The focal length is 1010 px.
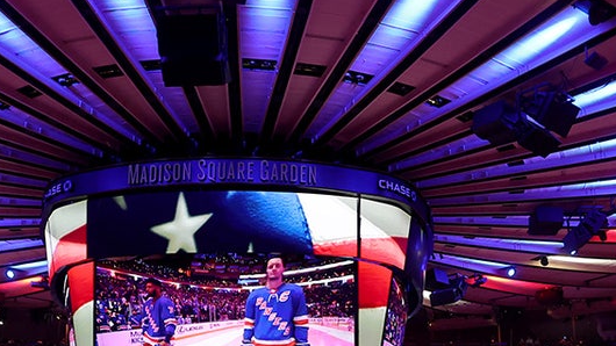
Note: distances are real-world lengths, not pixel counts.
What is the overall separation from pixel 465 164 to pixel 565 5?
7273 millimetres

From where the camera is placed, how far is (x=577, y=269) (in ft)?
106

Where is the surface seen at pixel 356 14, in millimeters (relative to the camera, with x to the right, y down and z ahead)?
(701, -2333, 15023)

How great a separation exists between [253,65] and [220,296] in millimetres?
5284

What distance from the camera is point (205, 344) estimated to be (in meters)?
19.8

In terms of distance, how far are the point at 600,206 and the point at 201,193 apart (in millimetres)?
9477

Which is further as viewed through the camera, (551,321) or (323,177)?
(551,321)

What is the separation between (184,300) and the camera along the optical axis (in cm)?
2007

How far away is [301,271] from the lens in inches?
802

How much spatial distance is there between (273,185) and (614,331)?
34.4 meters

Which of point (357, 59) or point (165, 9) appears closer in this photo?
point (165, 9)

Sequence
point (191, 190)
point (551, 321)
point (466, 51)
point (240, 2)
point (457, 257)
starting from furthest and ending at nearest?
point (551, 321)
point (457, 257)
point (191, 190)
point (466, 51)
point (240, 2)

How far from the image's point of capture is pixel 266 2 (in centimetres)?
1469

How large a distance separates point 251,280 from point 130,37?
6.34 metres

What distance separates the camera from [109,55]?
16333mm

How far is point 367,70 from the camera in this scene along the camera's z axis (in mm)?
17236

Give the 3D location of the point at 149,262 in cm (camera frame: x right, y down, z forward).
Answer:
(-324, 184, 2036)

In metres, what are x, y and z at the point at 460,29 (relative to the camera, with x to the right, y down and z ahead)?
(2.29, -2.15, 15.41)

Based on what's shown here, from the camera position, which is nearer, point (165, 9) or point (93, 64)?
point (165, 9)

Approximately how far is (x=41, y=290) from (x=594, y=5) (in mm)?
27747

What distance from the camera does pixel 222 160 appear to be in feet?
65.0

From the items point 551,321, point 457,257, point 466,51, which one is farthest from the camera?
point 551,321

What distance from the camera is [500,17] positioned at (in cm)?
1503
